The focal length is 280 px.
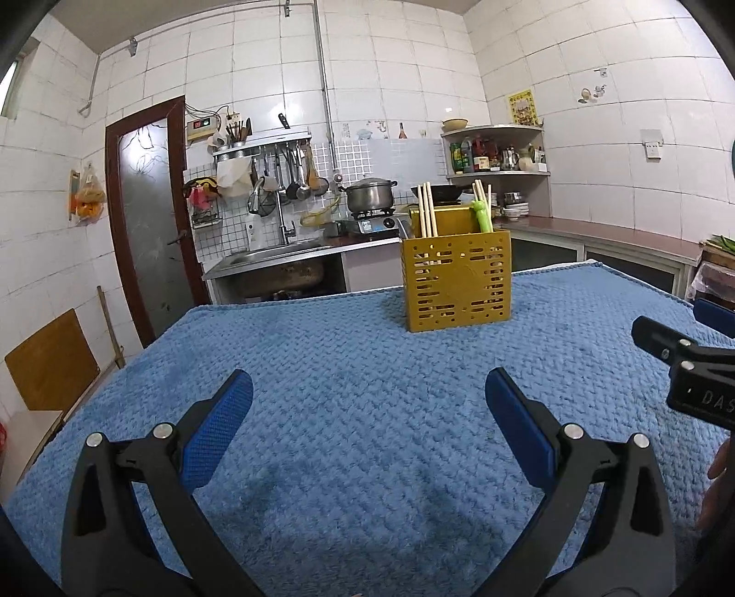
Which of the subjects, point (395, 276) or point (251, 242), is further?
point (251, 242)

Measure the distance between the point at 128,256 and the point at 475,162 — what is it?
8.006 feet

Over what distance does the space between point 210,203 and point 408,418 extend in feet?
5.520

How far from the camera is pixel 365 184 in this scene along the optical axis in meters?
1.363

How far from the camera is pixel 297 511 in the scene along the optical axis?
0.149 m

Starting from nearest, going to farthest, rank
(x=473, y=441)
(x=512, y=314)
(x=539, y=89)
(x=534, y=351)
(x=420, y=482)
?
(x=420, y=482)
(x=473, y=441)
(x=534, y=351)
(x=512, y=314)
(x=539, y=89)

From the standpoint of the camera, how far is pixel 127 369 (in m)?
0.339

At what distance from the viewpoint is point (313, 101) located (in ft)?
4.888

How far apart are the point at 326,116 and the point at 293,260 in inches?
41.86

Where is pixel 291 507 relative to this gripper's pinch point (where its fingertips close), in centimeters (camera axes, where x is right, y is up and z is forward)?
(-5.2, -11.6, 2.1)

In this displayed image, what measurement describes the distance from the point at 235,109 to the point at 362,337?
174.3 cm

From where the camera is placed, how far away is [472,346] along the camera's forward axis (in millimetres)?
331

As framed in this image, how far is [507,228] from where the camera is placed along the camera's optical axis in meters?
1.391

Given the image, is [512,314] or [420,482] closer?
[420,482]

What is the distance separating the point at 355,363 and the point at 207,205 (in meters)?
1.560

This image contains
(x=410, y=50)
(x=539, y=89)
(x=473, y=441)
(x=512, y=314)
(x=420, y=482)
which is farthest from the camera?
(x=410, y=50)

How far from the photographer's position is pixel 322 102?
1.509 meters

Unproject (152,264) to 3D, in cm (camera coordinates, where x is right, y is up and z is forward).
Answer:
(-141.2, 18.5, 147.1)

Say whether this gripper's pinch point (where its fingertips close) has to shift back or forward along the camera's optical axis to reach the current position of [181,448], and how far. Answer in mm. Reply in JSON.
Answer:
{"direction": "back", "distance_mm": 74}

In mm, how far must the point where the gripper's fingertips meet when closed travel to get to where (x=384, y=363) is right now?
201

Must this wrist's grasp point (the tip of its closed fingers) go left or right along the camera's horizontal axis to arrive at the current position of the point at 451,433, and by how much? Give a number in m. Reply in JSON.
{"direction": "right", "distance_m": 0.070}

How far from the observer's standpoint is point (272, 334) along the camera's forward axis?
0.442 meters

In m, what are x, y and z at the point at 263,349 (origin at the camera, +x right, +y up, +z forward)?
(-0.151, -0.083, 0.391)

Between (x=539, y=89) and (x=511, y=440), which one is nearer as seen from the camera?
(x=511, y=440)

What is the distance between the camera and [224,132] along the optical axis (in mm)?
1350

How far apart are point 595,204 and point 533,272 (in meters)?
1.318

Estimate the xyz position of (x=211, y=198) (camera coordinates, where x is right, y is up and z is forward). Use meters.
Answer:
(-0.925, 0.559, 1.438)
